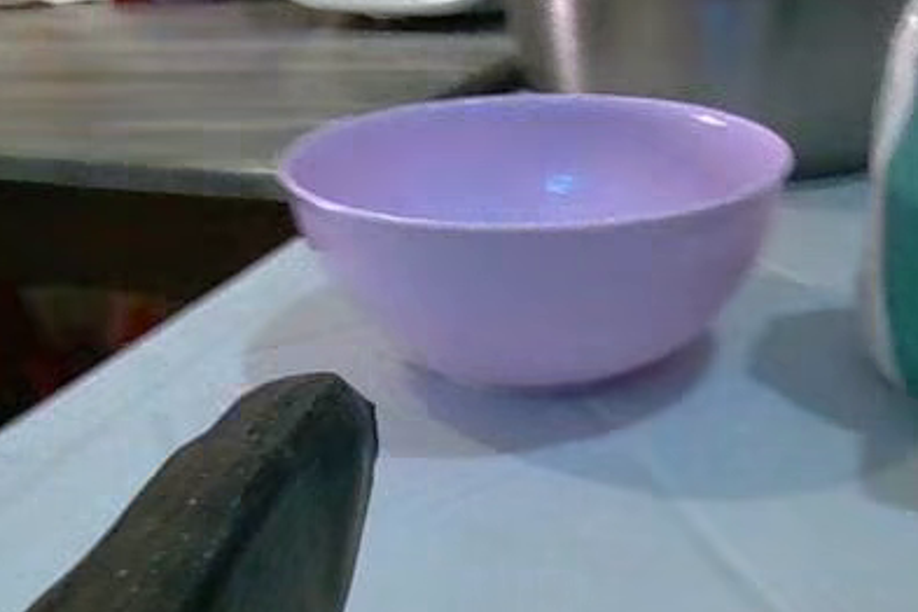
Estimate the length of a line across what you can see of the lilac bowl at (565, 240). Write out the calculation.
True size ≈ 11.9 cm
Edges: (309, 240), (762, 240)
Size in pixels = 762 - 309 = 453 px
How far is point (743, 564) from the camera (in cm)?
20.5
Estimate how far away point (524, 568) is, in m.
0.206
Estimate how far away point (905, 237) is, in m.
0.242
